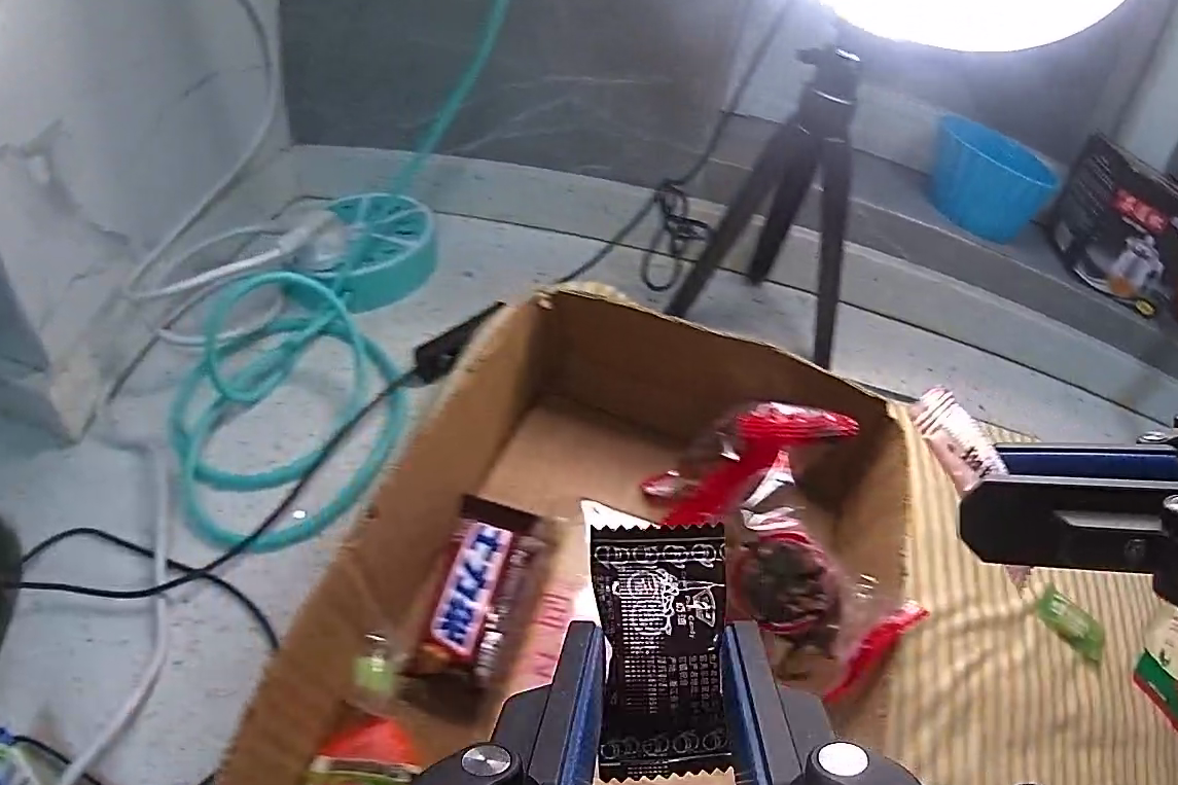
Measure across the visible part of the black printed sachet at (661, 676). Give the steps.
Actual size: about 5.0 cm
Edges: (657, 527), (665, 777)
Apparent size = sqrt((665 - 657)^2 + (777 - 527)^2) = 250 px
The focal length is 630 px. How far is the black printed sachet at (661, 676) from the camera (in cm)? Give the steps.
Distance from the camera = focal length * actual size / apparent size = 630 * 5.0 / 250 = 12.6 cm
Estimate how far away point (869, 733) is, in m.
0.174
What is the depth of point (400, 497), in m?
0.201
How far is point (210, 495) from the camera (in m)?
0.270
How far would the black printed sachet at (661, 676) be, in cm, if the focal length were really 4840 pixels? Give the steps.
Distance from the camera = focal length * actual size / apparent size = 4840 * 5.0 / 250 = 96.8 cm
